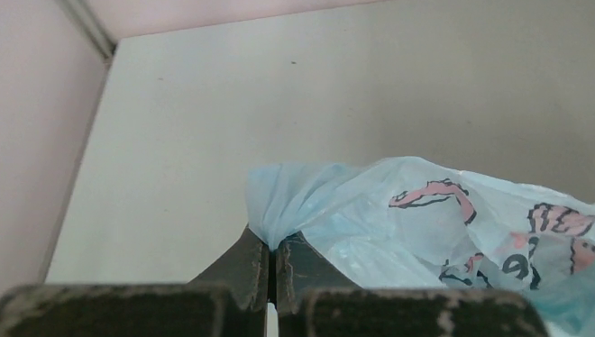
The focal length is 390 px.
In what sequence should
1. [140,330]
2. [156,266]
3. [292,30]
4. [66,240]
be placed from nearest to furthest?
1. [140,330]
2. [156,266]
3. [66,240]
4. [292,30]

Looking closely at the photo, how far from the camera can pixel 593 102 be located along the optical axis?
1.552ft

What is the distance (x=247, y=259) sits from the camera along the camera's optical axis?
9.4 cm

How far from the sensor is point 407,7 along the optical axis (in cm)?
59.9

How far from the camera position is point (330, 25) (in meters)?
0.603

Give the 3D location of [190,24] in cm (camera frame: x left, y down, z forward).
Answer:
(18.1, -24.3, 64.8)

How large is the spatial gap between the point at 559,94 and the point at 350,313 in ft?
1.835

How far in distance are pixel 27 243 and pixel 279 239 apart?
0.520 meters

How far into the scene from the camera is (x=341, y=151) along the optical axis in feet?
1.591

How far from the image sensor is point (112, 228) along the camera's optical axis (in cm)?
47.4

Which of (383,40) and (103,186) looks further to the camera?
(383,40)

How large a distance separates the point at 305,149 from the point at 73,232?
0.314m

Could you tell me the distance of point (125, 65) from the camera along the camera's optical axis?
625 mm

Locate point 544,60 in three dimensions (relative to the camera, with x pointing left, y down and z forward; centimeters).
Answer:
(-31.8, -13.9, 51.4)

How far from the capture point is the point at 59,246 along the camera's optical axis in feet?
1.545

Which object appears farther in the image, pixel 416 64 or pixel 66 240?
pixel 416 64

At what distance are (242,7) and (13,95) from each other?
1.155 ft

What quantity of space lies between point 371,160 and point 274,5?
31.8 centimetres

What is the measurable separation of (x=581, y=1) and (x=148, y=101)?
635 millimetres

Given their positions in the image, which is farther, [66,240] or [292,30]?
[292,30]

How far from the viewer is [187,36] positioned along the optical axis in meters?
0.638

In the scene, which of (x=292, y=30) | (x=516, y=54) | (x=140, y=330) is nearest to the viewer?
(x=140, y=330)

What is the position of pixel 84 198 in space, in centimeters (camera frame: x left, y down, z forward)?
(28.5, 4.0, 50.2)
